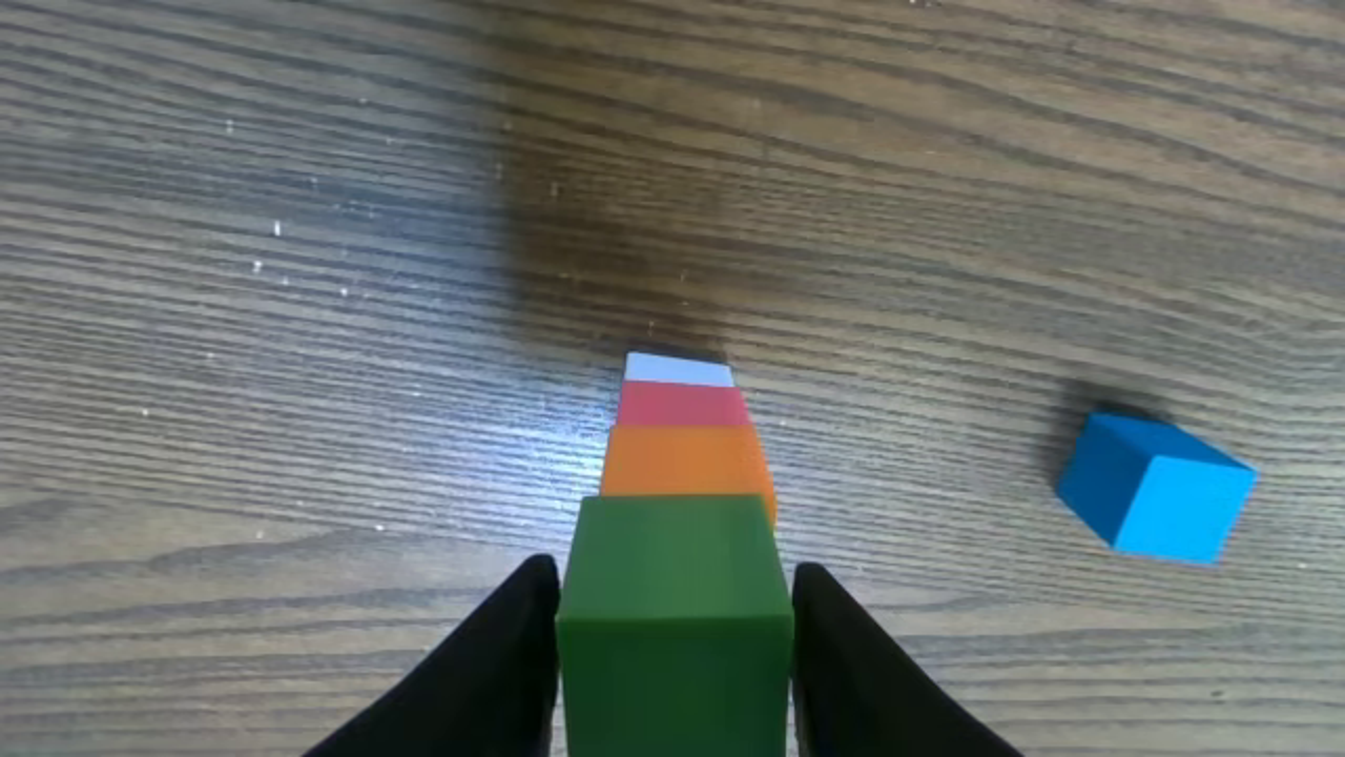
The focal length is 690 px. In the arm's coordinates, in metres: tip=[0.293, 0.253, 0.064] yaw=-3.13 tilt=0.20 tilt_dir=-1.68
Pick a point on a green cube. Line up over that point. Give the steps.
Green cube: at (673, 573)
Spot straight below the gripper: (671, 596)
Gap right in the image: about 0.000 m
Gap up in the image: about 0.013 m
Image right, in the arm's axes = (cos(yaw), sin(yaw)) = (cos(-3.13), sin(-3.13)) = (-1.000, -0.012)
Image up, in the arm's axes = (-sin(yaw), cos(yaw)) = (0.012, -1.000)
Move = gap right * image right + gap up * image up = 0.000 * (-1.000, -0.012) + 0.013 * (0.012, -1.000) = (0.000, -0.013) m
Target = tip + move = (0.293, 0.253) + (0.000, -0.013) = (0.293, 0.240) m
Distance to move = sqrt(0.000^2 + (-0.013)^2) = 0.013 m
Lined up already (within 0.02 m)? 0.013 < 0.02, so yes
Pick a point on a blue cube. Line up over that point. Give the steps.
Blue cube: at (1154, 488)
Spot straight below the gripper: (671, 596)
Gap right in the image: about 0.113 m
Gap up in the image: about -0.009 m (as if seen from straight overhead; perspective puts the point's pixel above the landing spot)
Image right, in the arm's axes = (cos(yaw), sin(yaw)) = (cos(-3.13), sin(-3.13)) = (-1.000, -0.012)
Image up, in the arm's axes = (-sin(yaw), cos(yaw)) = (0.012, -1.000)
Move = gap right * image right + gap up * image up = 0.113 * (-1.000, -0.012) + (-0.009) * (0.012, -1.000) = (-0.113, 0.008) m
Target = tip + move = (0.293, 0.253) + (-0.113, 0.008) = (0.180, 0.261) m
Distance to move = sqrt((-0.113)^2 + 0.008^2) = 0.113 m
Lined up already (within 0.02 m)? 0.113 >= 0.02, so no
